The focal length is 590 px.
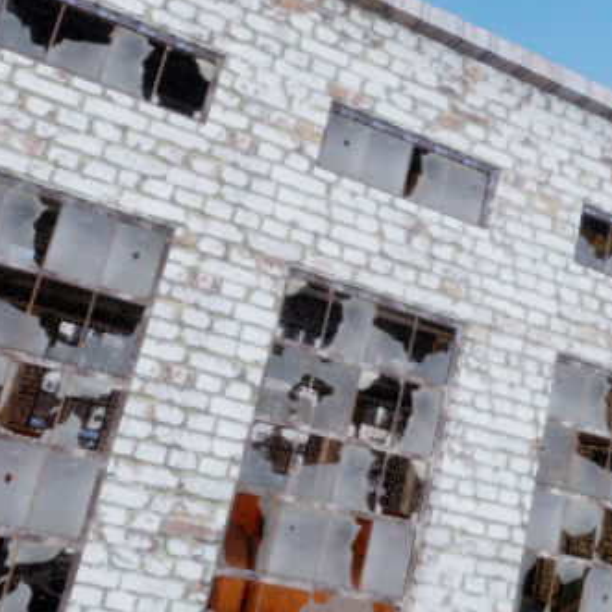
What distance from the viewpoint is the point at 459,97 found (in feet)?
30.8

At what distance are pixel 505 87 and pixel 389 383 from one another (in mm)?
20129

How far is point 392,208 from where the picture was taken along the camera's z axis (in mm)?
8762

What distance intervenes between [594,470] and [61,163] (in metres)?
24.0

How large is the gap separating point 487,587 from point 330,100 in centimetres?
736

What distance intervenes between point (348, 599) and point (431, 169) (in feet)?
29.9

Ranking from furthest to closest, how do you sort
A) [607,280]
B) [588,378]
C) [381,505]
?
[381,505], [588,378], [607,280]

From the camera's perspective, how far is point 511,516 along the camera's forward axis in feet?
28.7

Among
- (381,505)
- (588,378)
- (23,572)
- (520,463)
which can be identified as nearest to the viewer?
(520,463)

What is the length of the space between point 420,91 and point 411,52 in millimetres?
606

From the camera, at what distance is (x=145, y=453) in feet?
23.7

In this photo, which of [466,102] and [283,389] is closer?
[466,102]

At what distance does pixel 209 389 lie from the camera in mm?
7572

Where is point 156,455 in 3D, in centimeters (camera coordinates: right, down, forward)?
(-188, 188, 725)

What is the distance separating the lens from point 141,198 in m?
7.61

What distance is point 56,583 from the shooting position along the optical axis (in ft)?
36.3

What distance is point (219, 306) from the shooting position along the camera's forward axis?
7751 mm

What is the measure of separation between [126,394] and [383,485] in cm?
5573

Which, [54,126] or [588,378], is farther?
[588,378]

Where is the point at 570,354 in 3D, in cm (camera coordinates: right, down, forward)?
(414, 78, 945)

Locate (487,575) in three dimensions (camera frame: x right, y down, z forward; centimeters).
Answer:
(261, 392, 849)

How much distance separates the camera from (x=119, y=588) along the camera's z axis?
6908 mm

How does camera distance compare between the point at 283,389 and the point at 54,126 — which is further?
the point at 283,389
